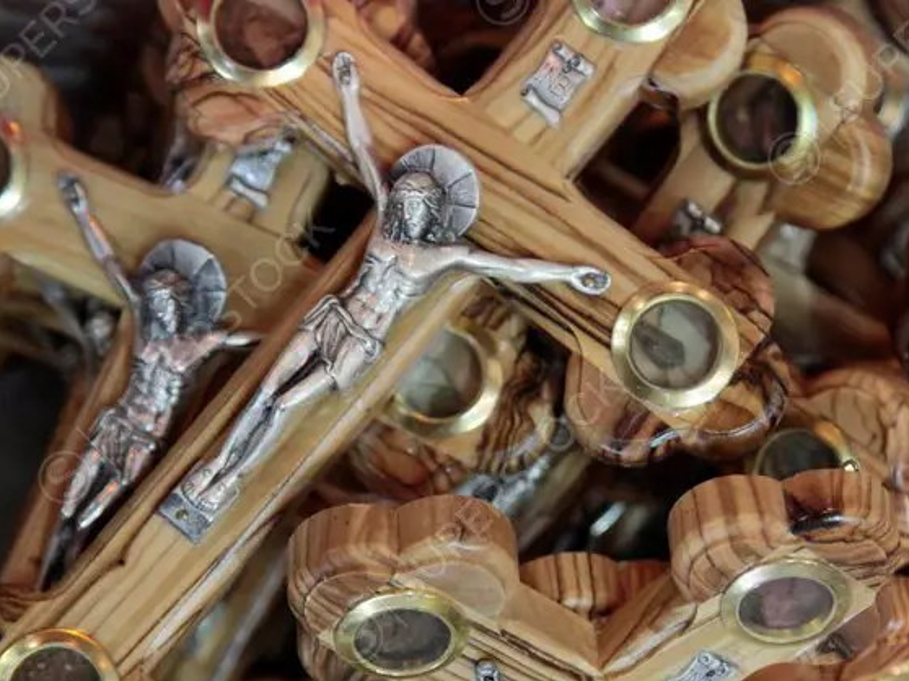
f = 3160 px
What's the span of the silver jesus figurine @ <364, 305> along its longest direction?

0.048 m.

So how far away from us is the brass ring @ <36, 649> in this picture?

0.325 m.

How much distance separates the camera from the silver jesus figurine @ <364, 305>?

0.322 m.

